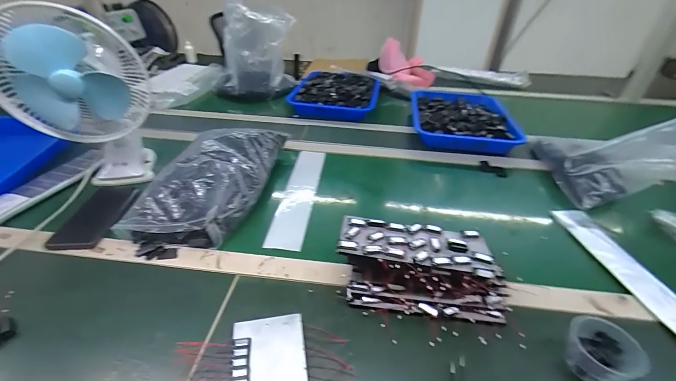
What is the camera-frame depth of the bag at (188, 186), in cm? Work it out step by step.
Opposite edges: (259, 129), (146, 259)
Real span across the line of sight ~ 32.9 cm
Span in the image = sqrt((259 - 146)**2 + (259 - 129)**2) = 172 px
Focal length ~ 310 px
Depth = focal length * real span / span in the image = 310 * 32.9 / 172 = 59.3 cm
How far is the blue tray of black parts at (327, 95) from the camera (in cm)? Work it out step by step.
Opposite edges: (287, 95), (377, 100)
Real span across the line of sight ~ 29.1 cm
Span in the image = sqrt((377 - 287)**2 + (100 - 95)**2) = 90 px
Depth = focal length * real span / span in the image = 310 * 29.1 / 90 = 100.2 cm
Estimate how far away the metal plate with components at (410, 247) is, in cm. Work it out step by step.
Opposite edges: (337, 243), (503, 272)
Real span across the line of sight ~ 22.6 cm
Span in the image = sqrt((503 - 337)**2 + (272 - 243)**2) = 169 px
Depth = focal length * real span / span in the image = 310 * 22.6 / 169 = 41.5 cm
